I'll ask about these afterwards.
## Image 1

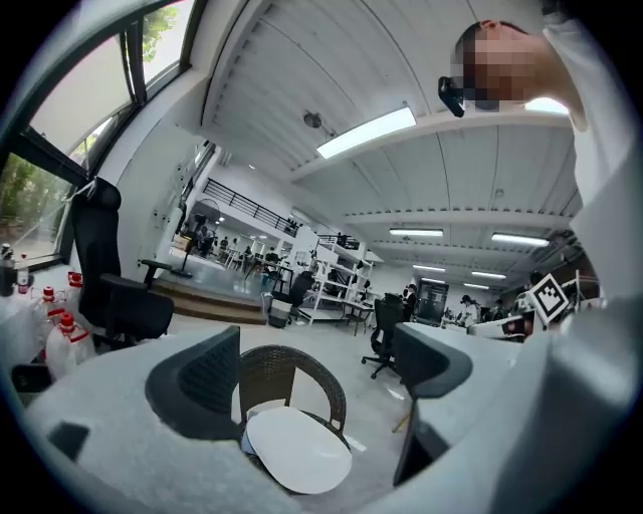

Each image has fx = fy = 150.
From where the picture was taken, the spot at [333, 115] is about 1.49 m away.
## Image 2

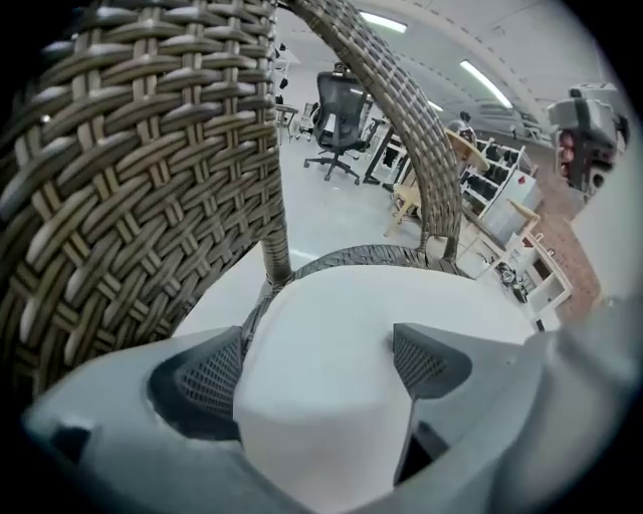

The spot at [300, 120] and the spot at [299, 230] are 3.80 m apart.
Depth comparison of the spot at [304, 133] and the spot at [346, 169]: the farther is the spot at [304, 133].
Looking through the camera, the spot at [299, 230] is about 0.84 m away.
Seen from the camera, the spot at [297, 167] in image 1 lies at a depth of 2.72 m.
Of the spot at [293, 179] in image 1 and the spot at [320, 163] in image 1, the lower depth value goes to the spot at [320, 163] in image 1.
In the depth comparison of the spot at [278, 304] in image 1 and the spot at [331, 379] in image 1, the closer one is the spot at [331, 379] in image 1.
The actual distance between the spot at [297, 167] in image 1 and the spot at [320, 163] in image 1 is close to 0.76 m.
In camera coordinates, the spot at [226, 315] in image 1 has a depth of 1.85 m.
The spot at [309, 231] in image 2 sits 0.85 m from the camera.
